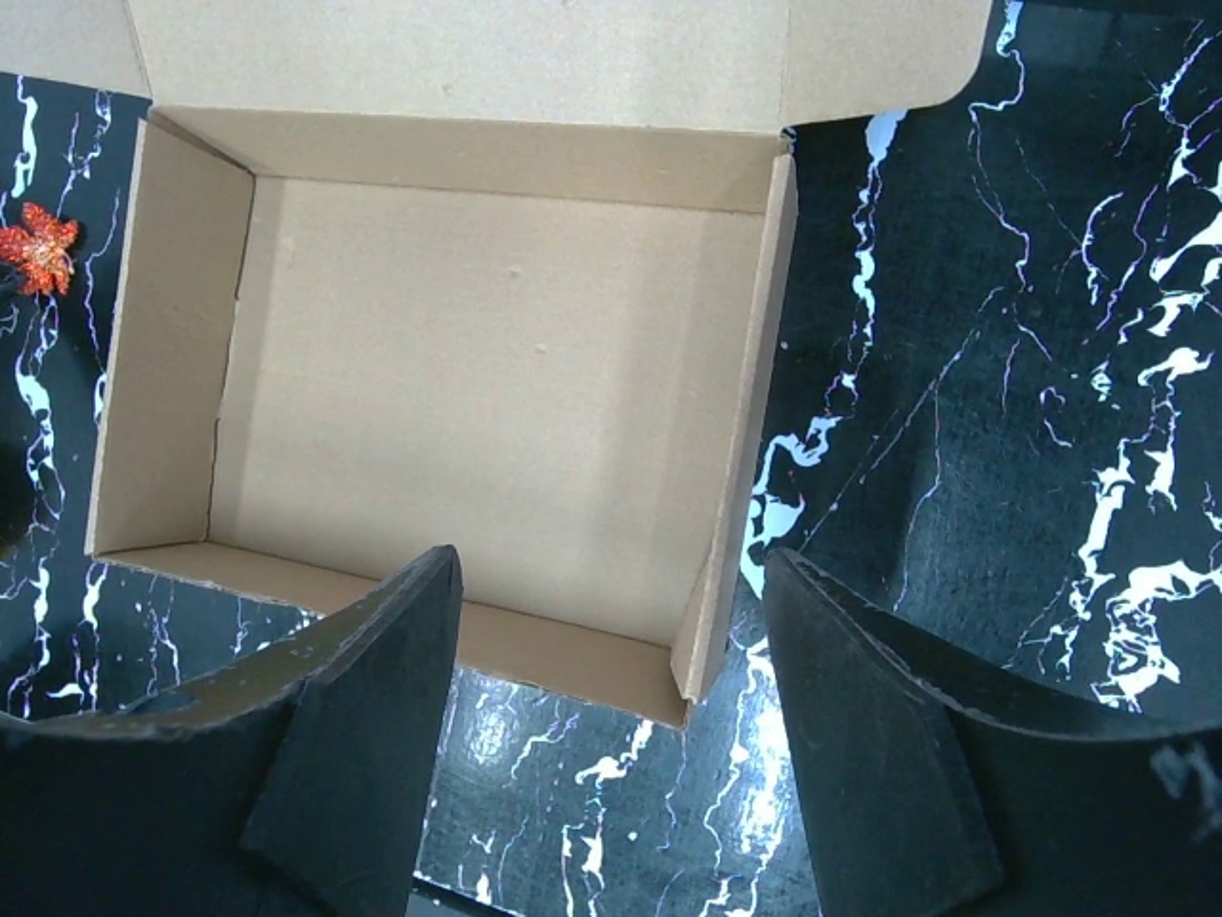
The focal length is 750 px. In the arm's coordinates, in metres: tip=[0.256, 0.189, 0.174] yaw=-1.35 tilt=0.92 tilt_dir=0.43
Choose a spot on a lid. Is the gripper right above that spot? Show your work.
Lid: pixel (701, 65)
Going straight down, the gripper lands at: (721, 523)
Gap right in the image ≈ 0.005 m, after correcting for the viewing angle (in raw pixels, the point is left of the landing spot)
Gap up in the image ≈ 0.147 m
Image right, in the arm's axes = (cos(yaw), sin(yaw)) = (cos(-1.35), sin(-1.35)) = (0.219, -0.976)
Image up, in the arm's axes = (-sin(yaw), cos(yaw)) = (0.976, 0.219)
Move = gap right · image right + gap up · image up = 0.005 · (0.219, -0.976) + 0.147 · (0.976, 0.219) = (0.145, 0.027) m
Goal = tip + move = (0.256, 0.189) + (0.145, 0.027) = (0.401, 0.216) m
Length of the move = √(0.145² + 0.027²) = 0.147 m
Lined up (within 0.02 m)? 0.147 ≥ 0.02, so no
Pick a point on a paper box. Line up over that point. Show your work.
Paper box: pixel (461, 249)
Going straight down, the gripper lands at: (721, 523)
Gap right in the image ≈ -0.113 m
Gap up in the image ≈ 0.120 m
Image right, in the arm's axes = (cos(yaw), sin(yaw)) = (cos(-1.35), sin(-1.35)) = (0.219, -0.976)
Image up, in the arm's axes = (-sin(yaw), cos(yaw)) = (0.976, 0.219)
Move = gap right · image right + gap up · image up = -0.113 · (0.219, -0.976) + 0.120 · (0.976, 0.219) = (0.092, 0.137) m
Goal = tip + move = (0.256, 0.189) + (0.092, 0.137) = (0.348, 0.326) m
Length of the move = √(0.092² + 0.137²) = 0.165 m
Lined up to begin with (within 0.02 m)? 0.165 ≥ 0.02, so no
